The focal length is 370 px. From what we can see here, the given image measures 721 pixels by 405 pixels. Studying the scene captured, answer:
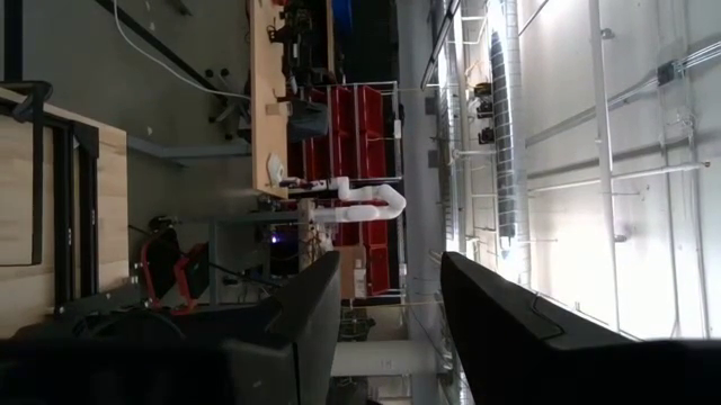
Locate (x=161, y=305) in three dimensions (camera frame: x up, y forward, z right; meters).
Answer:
(-0.605, 2.195, -1.220)

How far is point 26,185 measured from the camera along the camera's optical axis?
571 mm

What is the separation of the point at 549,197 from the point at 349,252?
2.09 meters

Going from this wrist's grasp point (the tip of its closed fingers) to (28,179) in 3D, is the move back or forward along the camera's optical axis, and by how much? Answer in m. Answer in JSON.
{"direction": "forward", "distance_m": 0.464}

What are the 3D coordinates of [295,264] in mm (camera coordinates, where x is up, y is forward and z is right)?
(-564, 3478, -639)

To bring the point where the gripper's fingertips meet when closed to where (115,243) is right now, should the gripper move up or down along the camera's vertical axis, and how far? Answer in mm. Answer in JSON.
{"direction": "down", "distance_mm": 61}

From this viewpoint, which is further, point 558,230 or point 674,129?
point 558,230

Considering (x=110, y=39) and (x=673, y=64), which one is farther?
(x=673, y=64)

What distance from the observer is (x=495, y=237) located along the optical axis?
4150 millimetres

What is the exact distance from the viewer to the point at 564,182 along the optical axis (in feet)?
10.93

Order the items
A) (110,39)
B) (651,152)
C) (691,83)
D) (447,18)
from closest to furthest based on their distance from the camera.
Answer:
(110,39), (691,83), (651,152), (447,18)

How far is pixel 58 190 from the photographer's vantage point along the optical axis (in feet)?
2.03

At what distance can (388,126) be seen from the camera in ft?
16.25

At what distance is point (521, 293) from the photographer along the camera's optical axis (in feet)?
0.25

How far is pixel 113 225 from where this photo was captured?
75.5cm

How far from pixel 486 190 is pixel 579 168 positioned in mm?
1496

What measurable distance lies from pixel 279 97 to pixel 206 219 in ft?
3.10

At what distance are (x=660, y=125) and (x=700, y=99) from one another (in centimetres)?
27.2

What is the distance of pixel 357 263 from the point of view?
2.96 metres

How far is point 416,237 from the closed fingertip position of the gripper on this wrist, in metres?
4.91

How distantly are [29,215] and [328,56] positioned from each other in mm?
3990

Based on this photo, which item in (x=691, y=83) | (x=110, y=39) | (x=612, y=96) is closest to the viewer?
(x=110, y=39)

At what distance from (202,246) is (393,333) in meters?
3.56

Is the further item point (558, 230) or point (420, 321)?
point (420, 321)

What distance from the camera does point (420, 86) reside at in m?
5.16

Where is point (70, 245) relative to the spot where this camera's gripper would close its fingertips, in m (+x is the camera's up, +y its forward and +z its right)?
(-0.051, 0.523, -0.523)

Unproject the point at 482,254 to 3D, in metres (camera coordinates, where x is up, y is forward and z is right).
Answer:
(-0.623, 4.623, 1.522)
